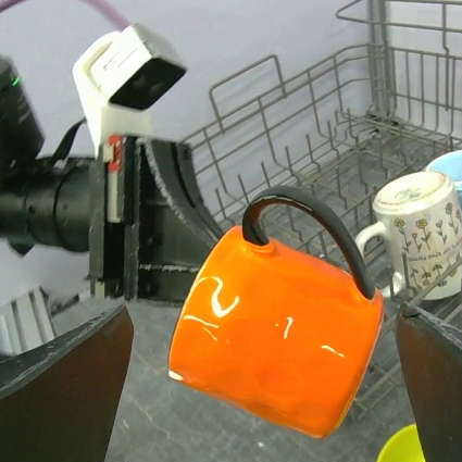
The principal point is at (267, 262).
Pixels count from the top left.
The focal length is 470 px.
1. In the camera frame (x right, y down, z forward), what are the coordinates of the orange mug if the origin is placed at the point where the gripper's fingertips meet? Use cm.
(0.8, 0.6, 5.6)
